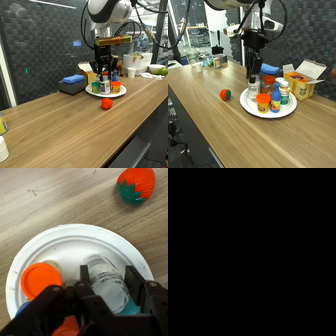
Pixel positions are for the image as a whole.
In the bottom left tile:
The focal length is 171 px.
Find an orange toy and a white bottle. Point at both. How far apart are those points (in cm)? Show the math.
Orange toy: pixel (138, 184), depth: about 19.5 cm
White bottle: pixel (107, 281), depth: about 15.6 cm
Gap in the image plane: about 11.3 cm
Depth gap = 19.5 - 15.6 = 3.9 cm
Distance = sqrt(gap in the image plane^2 + depth gap^2) = sqrt(11.3^2 + 3.9^2) = 12.0 cm
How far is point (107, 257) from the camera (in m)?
0.252
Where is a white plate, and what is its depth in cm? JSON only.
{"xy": [80, 230], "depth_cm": 23.1}
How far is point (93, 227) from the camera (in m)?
0.229
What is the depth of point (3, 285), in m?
0.275
